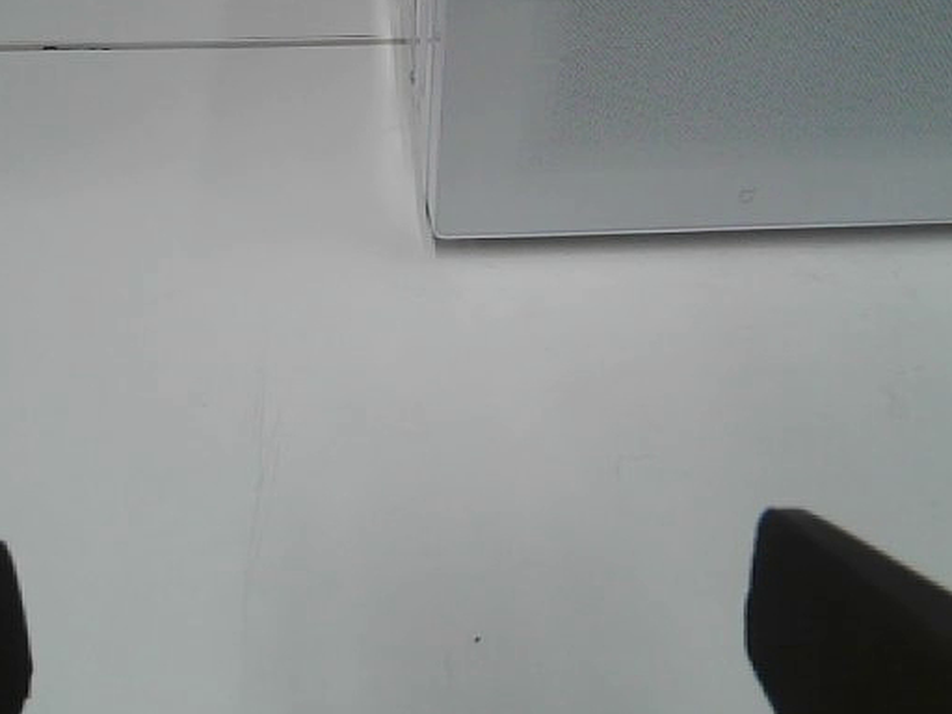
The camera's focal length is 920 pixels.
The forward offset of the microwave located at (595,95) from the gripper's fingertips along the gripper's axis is 14.7in.
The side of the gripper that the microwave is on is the right.
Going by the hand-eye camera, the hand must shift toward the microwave up.
